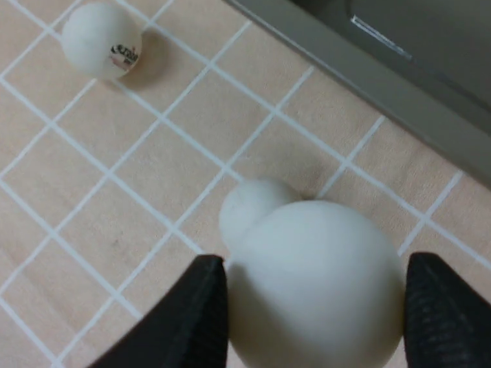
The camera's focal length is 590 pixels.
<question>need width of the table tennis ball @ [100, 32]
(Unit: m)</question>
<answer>The true width of the table tennis ball @ [100, 32] is 0.040 m.</answer>
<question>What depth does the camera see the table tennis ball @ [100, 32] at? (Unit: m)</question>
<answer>The scene depth at the table tennis ball @ [100, 32] is 0.299 m.</answer>
